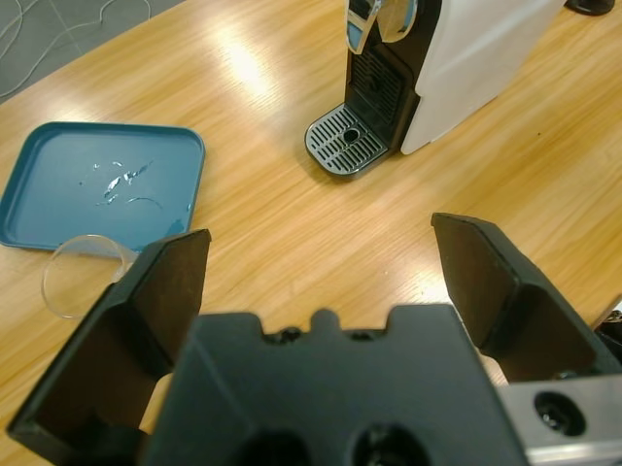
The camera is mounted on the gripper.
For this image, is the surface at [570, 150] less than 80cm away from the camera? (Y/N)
Y.
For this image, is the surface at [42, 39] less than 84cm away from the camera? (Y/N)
N.
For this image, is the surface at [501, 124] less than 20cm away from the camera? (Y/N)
N.
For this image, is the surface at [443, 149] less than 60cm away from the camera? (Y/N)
Y.
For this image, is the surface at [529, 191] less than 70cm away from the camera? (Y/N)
Y.
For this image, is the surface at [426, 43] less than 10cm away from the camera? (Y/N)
N.
